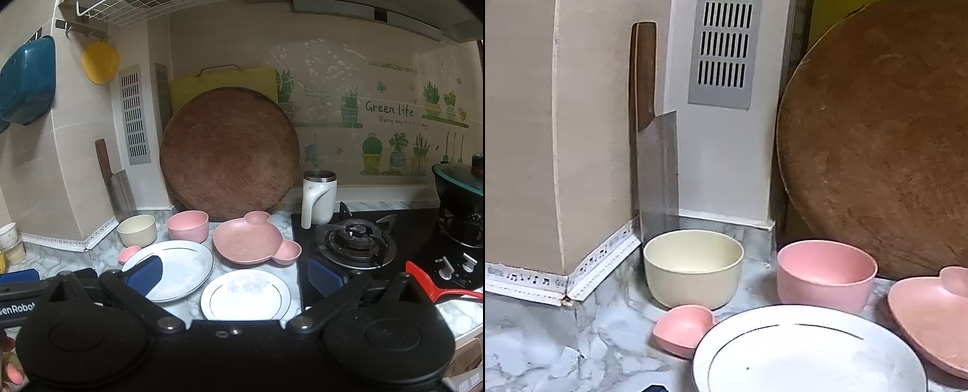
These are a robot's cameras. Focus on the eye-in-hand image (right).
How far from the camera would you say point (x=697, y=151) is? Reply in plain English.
The distance between the lens and point (x=697, y=151) is 65.4 cm.
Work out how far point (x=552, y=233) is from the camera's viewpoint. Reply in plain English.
The camera depth at point (x=552, y=233) is 45.3 cm.
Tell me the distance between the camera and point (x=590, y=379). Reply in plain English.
The depth of point (x=590, y=379) is 43.6 cm.
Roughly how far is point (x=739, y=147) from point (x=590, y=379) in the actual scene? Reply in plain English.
Measured point to point, point (x=739, y=147) and point (x=590, y=379) are 33.7 cm apart.
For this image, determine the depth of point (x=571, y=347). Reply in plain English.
In camera coordinates, point (x=571, y=347) has a depth of 47.2 cm.
